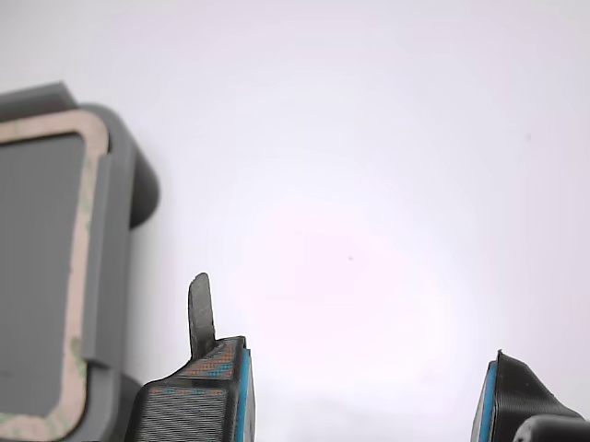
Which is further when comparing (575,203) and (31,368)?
(575,203)

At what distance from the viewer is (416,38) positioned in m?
0.346

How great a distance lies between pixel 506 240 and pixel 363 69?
0.122m

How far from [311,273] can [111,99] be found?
0.158 meters

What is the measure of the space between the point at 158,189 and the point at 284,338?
10.3 cm

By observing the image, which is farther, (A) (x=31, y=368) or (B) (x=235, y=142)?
(B) (x=235, y=142)

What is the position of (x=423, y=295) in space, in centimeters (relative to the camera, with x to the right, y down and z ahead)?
(5.5, 2.8, 29.4)

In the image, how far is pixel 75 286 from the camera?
239 millimetres

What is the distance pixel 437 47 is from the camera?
0.342 metres

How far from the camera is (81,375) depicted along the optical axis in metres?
0.227

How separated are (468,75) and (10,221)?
9.94 inches

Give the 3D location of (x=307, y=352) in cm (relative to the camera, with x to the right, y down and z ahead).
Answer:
(0.1, 5.3, 28.8)

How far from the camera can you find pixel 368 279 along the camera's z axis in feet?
0.980

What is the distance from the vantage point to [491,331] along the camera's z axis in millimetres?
285

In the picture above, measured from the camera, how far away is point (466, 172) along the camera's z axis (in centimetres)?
31.4

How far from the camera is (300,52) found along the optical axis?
1.141ft

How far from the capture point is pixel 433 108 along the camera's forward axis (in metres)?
0.328

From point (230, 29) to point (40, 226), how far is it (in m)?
0.170

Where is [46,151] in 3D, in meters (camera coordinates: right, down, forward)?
(-0.123, -0.040, 0.276)

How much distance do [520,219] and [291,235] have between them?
0.115 metres
